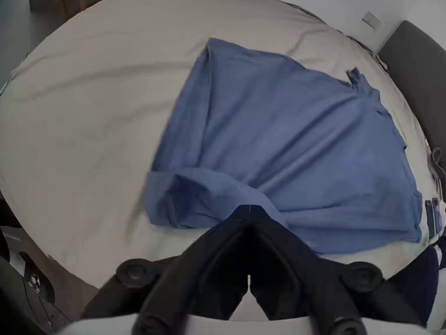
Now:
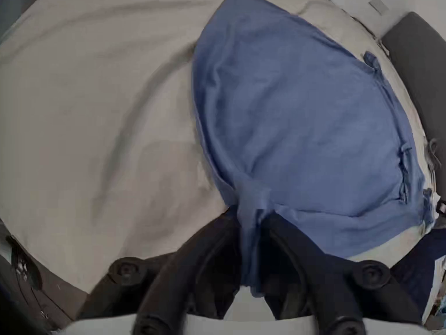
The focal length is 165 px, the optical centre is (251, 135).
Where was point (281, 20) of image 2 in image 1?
[273, 69]
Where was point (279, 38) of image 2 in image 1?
[271, 90]
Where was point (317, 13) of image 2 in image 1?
[310, 46]
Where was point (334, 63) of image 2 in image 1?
[323, 103]
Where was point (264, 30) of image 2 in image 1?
[258, 85]
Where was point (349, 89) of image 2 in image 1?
[338, 126]
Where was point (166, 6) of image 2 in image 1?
[172, 69]
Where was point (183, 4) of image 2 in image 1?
[186, 66]
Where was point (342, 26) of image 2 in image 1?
[336, 52]
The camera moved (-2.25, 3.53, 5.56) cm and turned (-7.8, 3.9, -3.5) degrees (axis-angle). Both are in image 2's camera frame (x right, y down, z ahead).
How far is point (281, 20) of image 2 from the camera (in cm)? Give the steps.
Same point in image 1: (273, 69)
Lens distortion: too large to triangulate
Depth by eye ≈ 27.1 cm
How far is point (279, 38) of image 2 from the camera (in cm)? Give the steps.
Same point in image 1: (271, 90)
Lens distortion: too large to triangulate
Depth by eye ≈ 24.4 cm
